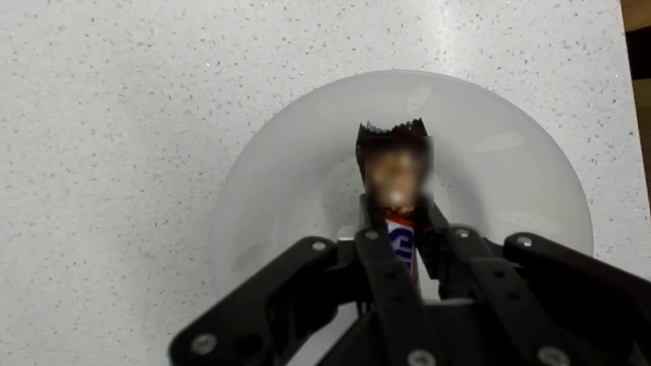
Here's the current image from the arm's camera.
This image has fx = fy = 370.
The scene depth at the bowl @ column 285, row 152 is 240 mm.
For the spot at column 34, row 64 versus the spot at column 266, row 155, the deeper object is the spot at column 34, row 64.
Measured point to point, the spot at column 474, row 242 and the bowl @ column 285, row 152 are 144 mm apart.
The vector from the spot at column 114, row 282 to the spot at column 588, row 39 has a length of 393 mm.
The spot at column 588, row 39 sits 253 mm from the camera.
From where the picture was taken, the spot at column 475, row 30 is about 256 mm away.
From the lens, the spot at column 310, row 186 is about 273 mm away.
